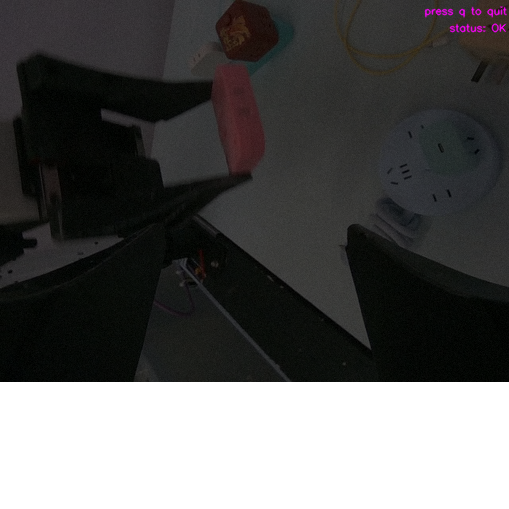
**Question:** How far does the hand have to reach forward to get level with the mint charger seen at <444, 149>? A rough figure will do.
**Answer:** 10 cm.

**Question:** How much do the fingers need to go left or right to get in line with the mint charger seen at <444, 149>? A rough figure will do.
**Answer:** 15 cm to the right.

